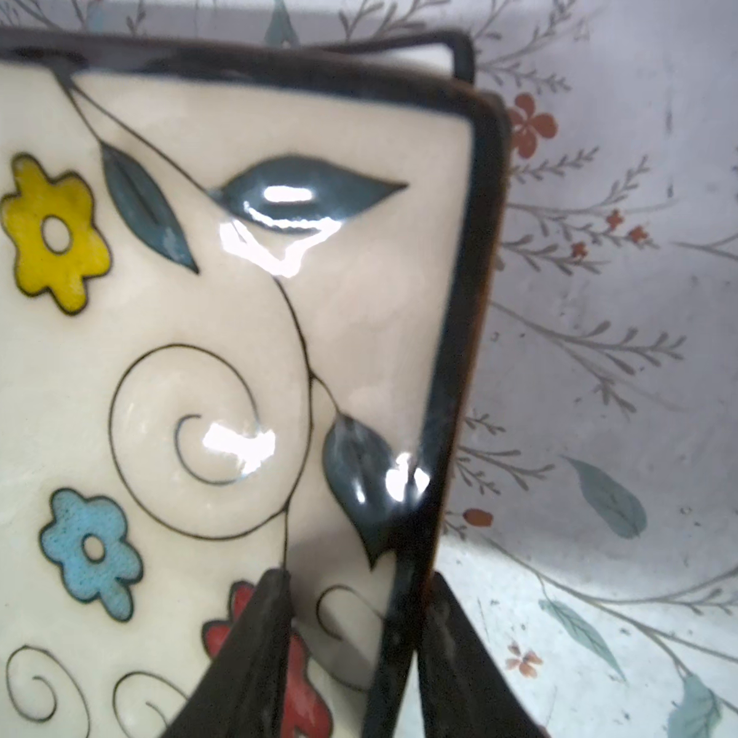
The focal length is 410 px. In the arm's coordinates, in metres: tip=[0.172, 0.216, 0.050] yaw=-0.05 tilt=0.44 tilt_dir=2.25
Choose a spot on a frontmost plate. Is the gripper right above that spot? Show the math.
Frontmost plate: at (130, 265)
Where the gripper would land: (348, 594)
Error right in the image ≈ -0.051 m
Error up in the image ≈ 0.070 m
Image right, in the arm's axes = (cos(yaw), sin(yaw)) = (cos(-0.05), sin(-0.05)) = (0.999, -0.050)
Image up, in the arm's axes = (-sin(yaw), cos(yaw)) = (0.050, 0.999)
Move = error right * image right + error up * image up = -0.051 * (0.999, -0.050) + 0.070 * (0.050, 0.999) = (-0.047, 0.072) m
Goal = tip + move = (0.172, 0.216) + (-0.047, 0.072) = (0.125, 0.288) m
Length of the move = sqrt((-0.047)^2 + 0.072^2) = 0.086 m
Lined up (within 0.02 m)? 0.086 >= 0.02, so no
